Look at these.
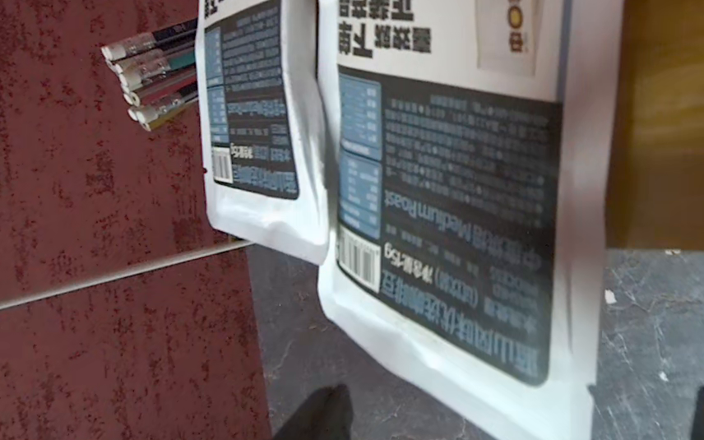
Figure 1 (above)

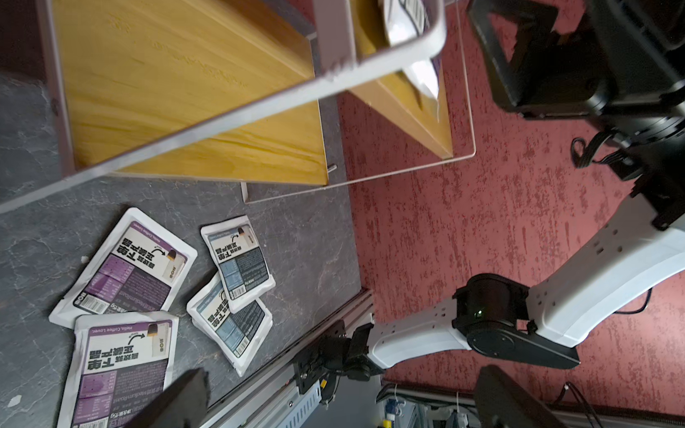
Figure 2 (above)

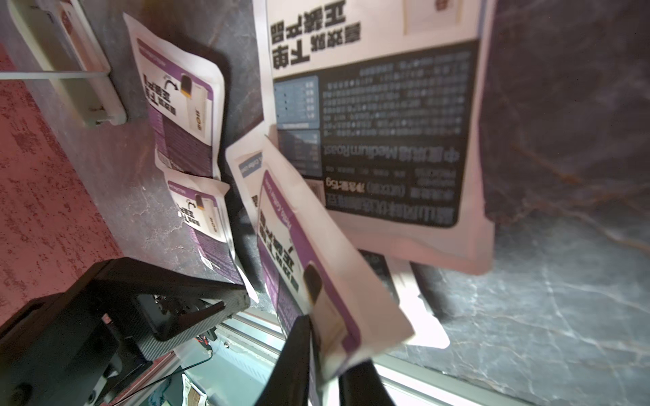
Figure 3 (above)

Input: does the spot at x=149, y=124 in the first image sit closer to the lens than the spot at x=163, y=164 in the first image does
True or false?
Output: True.
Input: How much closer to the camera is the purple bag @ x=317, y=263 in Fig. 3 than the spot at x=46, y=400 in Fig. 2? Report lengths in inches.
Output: 6.4 in.
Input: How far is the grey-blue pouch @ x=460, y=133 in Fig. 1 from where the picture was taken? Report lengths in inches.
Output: ~4.7 in.
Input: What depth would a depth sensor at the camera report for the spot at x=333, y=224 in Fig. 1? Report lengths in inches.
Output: ~6.7 in.
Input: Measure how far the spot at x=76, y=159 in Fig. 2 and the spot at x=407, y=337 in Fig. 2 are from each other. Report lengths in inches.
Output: ~17.7 in.
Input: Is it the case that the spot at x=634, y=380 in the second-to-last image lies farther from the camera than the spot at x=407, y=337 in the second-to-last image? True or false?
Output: True.
